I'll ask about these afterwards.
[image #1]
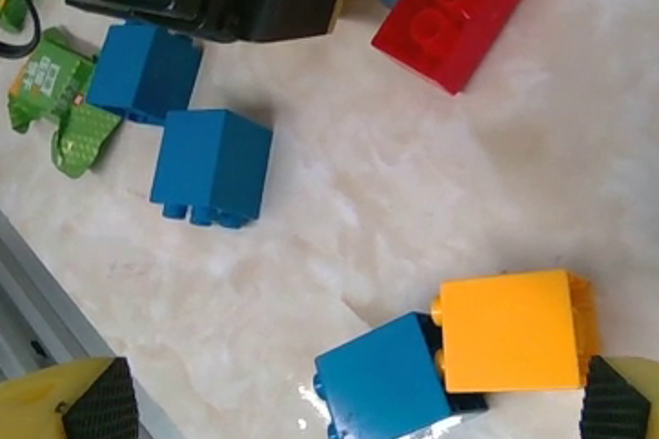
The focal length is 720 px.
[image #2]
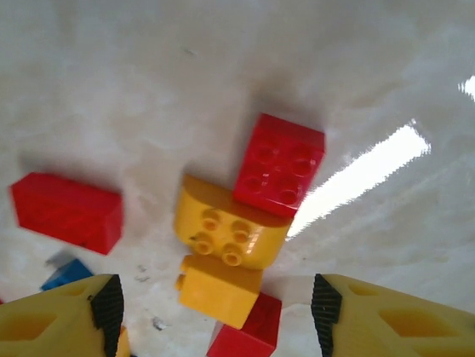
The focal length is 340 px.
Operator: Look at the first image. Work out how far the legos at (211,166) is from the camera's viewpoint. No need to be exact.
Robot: 0.27 m
